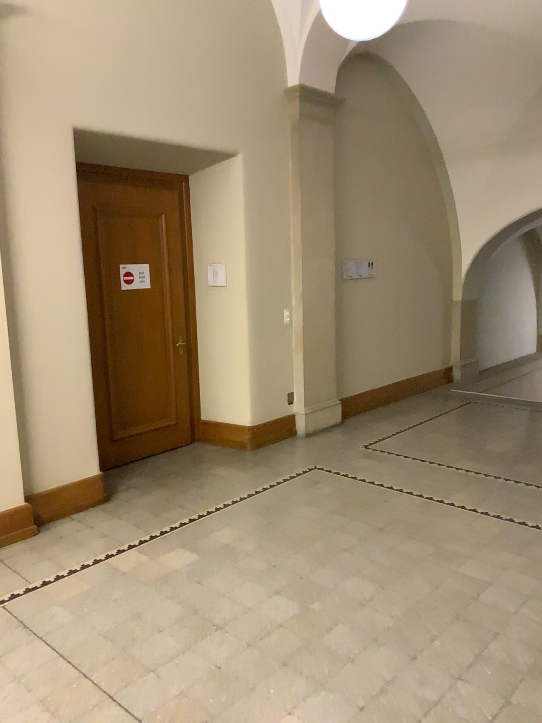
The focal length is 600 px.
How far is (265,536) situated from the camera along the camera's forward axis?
3762 mm

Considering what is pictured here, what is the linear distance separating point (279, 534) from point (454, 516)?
1.17 metres

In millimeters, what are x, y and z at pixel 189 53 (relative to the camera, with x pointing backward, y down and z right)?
(-4727, -2369, -638)

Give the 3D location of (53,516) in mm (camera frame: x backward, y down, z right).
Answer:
(-4074, 1112, -1472)

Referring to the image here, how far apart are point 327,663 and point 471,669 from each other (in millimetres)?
600

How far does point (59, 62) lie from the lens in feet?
12.8

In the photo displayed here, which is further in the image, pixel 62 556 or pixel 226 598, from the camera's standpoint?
pixel 62 556

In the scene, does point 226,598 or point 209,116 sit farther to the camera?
point 209,116

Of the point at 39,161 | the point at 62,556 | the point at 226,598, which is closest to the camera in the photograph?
the point at 226,598

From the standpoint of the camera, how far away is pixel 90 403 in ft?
14.4

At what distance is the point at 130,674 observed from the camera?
99.1 inches

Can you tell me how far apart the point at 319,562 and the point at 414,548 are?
593 millimetres

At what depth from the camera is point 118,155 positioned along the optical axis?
184 inches

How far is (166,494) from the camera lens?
14.8 feet

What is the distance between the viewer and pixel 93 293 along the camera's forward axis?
15.9ft

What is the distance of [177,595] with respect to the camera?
311cm

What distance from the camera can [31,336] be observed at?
3.93 meters

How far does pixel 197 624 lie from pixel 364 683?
2.78ft

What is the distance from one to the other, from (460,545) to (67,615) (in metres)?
2.22

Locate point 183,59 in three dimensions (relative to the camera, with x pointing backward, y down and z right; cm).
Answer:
(-468, -230, -68)

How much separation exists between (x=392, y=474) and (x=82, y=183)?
337 centimetres

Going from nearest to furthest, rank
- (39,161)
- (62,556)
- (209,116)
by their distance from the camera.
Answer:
(62,556) < (39,161) < (209,116)

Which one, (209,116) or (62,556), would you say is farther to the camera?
(209,116)
